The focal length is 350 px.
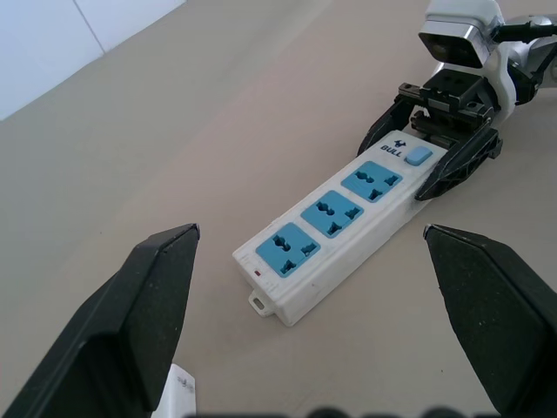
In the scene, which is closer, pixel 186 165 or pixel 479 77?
pixel 479 77

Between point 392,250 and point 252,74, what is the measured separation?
1.090 feet

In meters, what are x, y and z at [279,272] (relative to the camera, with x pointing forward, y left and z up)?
(0.220, -0.001, -0.040)

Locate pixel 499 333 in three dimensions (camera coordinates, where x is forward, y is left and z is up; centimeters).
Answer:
(6.9, -4.5, -2.5)

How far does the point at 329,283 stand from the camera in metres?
0.229

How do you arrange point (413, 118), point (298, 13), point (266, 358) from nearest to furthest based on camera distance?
point (266, 358)
point (413, 118)
point (298, 13)

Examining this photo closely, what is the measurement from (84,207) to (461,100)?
36.8 cm

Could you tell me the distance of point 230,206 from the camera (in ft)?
1.028

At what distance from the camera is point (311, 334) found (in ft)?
0.720

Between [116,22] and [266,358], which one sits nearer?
[266,358]

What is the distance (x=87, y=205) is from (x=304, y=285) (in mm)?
273

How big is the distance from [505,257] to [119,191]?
370mm

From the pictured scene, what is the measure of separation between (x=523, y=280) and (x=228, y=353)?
19.3 cm

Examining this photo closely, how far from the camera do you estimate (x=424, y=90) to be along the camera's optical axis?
266mm

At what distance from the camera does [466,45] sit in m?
0.235

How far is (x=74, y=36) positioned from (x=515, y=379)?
77.5 cm

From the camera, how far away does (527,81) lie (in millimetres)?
261

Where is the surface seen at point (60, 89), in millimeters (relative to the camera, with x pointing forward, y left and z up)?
(616, 396, 219)

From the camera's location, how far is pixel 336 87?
1.321 feet

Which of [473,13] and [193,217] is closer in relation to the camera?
[473,13]

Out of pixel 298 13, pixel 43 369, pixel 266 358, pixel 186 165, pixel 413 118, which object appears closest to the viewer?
pixel 43 369

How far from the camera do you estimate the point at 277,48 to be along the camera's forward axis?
0.512 m

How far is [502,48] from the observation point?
0.783 feet
